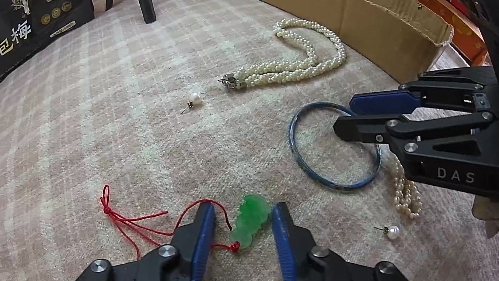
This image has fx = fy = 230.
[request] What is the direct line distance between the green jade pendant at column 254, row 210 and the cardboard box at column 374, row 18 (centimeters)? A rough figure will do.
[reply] 20 cm.
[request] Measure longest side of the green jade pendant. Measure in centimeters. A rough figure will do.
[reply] 3 cm.
